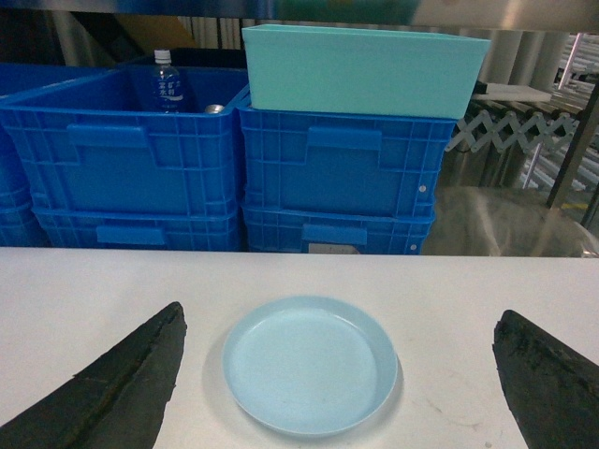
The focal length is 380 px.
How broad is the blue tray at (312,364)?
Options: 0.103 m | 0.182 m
0.182 m
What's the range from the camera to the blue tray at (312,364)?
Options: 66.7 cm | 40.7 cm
40.7 cm
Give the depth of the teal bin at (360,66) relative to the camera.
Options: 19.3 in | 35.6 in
19.3 in
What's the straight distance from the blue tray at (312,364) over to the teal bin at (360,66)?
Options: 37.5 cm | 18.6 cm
37.5 cm
